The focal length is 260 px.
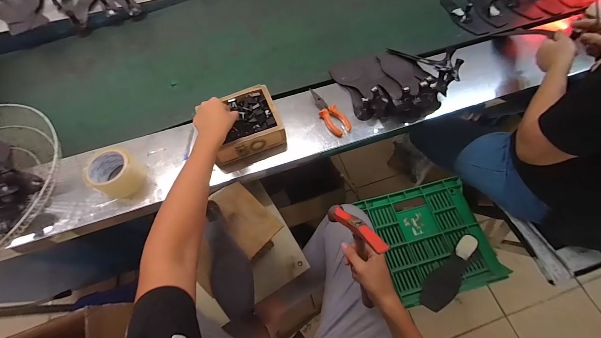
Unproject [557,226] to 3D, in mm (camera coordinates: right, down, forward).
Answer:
(653, 147, 653)

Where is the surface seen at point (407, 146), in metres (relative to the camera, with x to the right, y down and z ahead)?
(0.499, -0.104, 1.203)

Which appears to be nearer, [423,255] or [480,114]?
[423,255]

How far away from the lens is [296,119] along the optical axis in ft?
2.226

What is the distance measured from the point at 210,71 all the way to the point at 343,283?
691 mm

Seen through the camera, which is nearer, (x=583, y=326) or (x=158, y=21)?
(x=158, y=21)

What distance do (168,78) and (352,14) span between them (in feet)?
2.062

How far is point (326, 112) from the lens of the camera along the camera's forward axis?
652mm

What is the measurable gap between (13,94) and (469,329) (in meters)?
1.921

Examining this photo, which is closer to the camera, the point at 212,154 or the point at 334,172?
the point at 212,154

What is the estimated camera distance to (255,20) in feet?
2.856

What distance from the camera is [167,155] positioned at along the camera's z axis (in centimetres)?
63.3

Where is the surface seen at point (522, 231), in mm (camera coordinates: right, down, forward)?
(611, 172, 709)

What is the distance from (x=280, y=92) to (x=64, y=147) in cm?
53.9

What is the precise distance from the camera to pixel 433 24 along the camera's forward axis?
80.9cm

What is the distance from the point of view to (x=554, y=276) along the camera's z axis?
26.02 inches

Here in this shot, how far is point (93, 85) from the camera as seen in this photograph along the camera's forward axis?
2.459 feet

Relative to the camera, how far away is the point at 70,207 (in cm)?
58.7

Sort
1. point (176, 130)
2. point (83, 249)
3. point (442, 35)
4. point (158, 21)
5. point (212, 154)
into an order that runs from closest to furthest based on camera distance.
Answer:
point (212, 154) < point (176, 130) < point (442, 35) < point (158, 21) < point (83, 249)

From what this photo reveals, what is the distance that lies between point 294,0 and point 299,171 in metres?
0.690

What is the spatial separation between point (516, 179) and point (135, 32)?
4.097 feet

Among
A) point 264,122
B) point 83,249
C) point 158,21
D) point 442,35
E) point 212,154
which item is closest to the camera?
point 212,154

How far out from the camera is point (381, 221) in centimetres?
77.3
